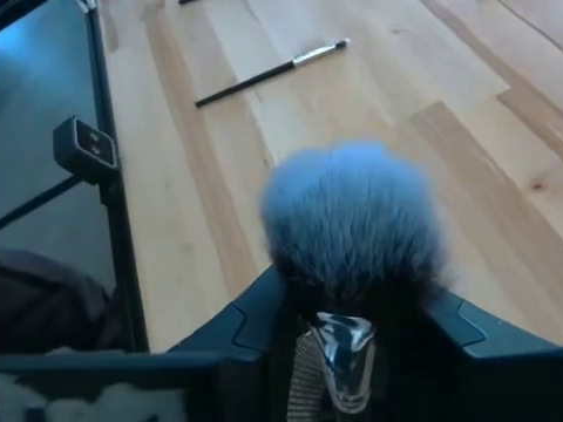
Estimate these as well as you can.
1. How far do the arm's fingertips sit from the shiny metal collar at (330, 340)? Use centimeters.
3.2
